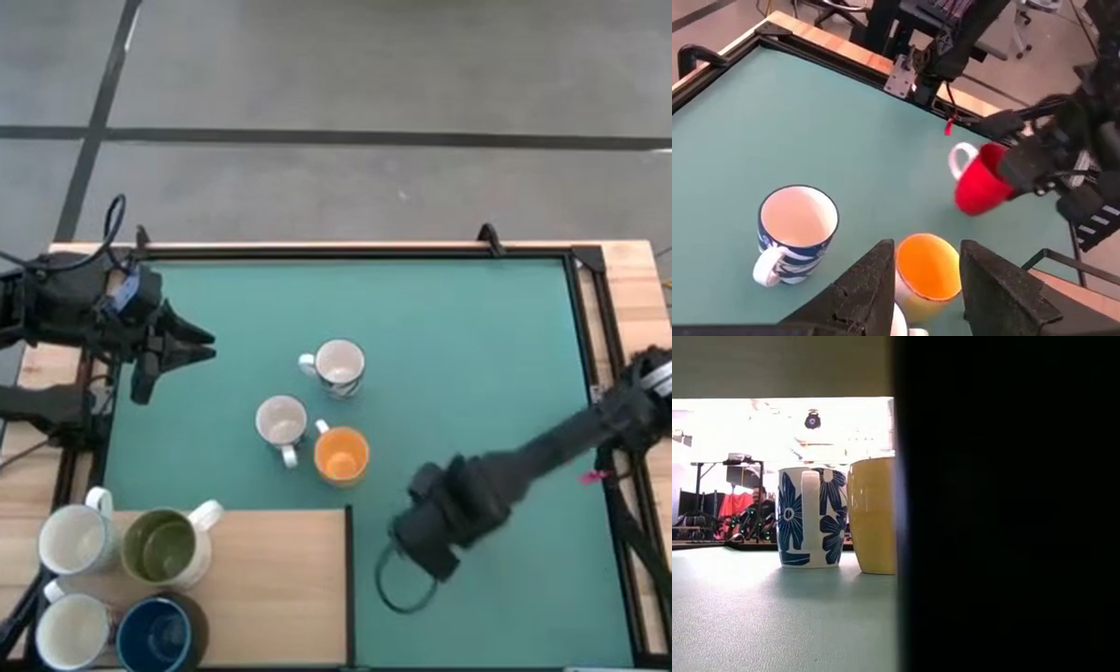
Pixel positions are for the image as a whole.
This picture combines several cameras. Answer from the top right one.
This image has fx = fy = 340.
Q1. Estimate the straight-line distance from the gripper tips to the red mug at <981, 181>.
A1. About 16.4 in from the red mug at <981, 181>.

